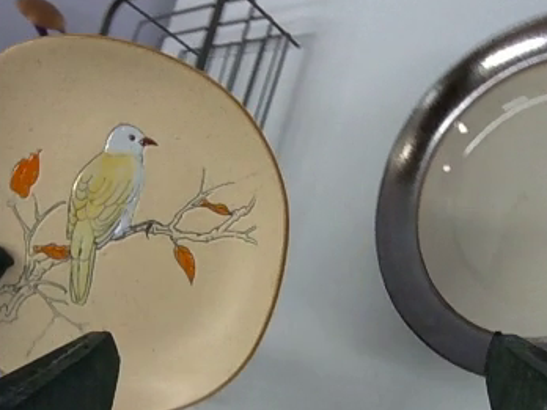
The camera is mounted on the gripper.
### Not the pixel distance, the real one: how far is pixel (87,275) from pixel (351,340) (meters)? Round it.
Approximately 0.21 m

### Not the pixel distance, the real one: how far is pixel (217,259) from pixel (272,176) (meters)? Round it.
Approximately 0.05 m

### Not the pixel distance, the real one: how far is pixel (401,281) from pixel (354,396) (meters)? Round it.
Approximately 0.10 m

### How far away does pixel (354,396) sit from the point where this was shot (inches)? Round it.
Approximately 17 in

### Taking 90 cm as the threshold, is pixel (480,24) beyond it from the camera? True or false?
False

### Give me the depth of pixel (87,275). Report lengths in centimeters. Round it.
Approximately 34 cm

